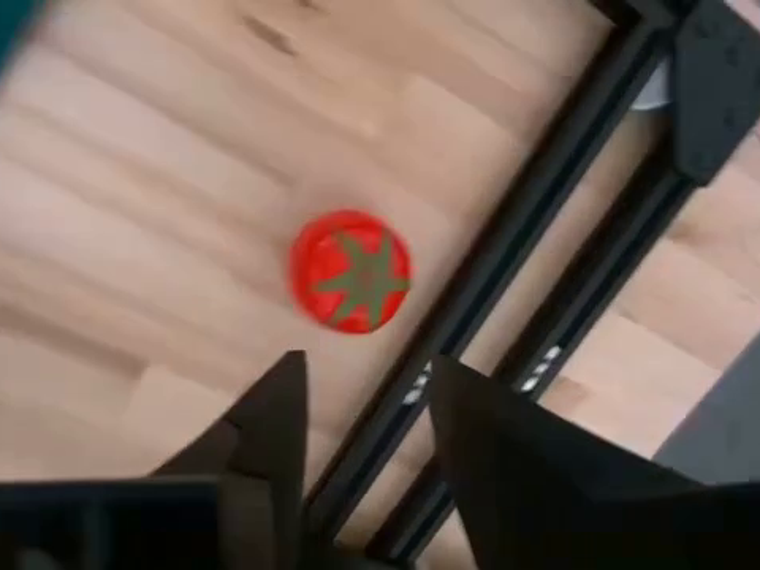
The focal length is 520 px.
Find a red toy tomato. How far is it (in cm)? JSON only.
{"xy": [347, 258], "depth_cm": 21.2}
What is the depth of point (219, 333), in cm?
26.2
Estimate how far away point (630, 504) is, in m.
0.051
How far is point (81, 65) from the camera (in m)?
0.215
